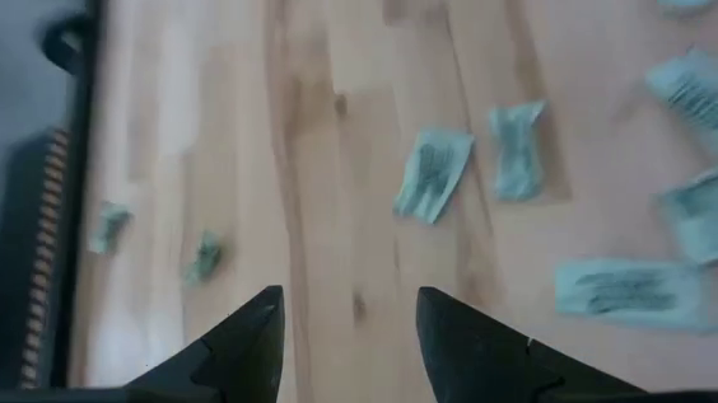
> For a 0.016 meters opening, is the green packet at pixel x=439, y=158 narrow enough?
nope
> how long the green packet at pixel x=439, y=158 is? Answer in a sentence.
I'd say 0.059 meters.
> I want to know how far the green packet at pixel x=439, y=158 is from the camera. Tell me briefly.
Approximately 0.251 meters.
